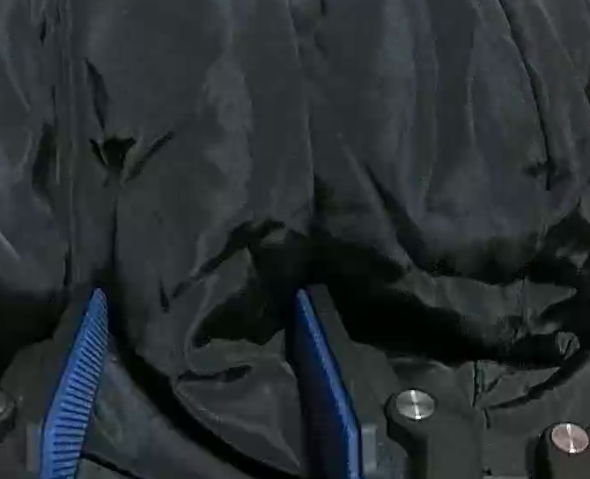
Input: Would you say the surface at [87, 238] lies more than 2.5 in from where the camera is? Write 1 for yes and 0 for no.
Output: 1
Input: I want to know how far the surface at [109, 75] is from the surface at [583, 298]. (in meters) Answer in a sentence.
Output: In the real scene, the surface at [109, 75] and the surface at [583, 298] are separated by 0.134 m, point to point.
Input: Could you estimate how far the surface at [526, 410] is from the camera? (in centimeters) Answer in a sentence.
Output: The camera is separated from the surface at [526, 410] by 13.1 cm.
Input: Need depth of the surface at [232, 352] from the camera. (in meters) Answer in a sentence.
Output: In camera coordinates, the surface at [232, 352] has a depth of 0.102 m.
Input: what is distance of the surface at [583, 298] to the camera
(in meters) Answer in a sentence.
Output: From the lens, the surface at [583, 298] is about 0.137 m away.
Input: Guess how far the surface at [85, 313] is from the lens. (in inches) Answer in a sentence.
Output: In camera coordinates, the surface at [85, 313] has a depth of 3.6 in.
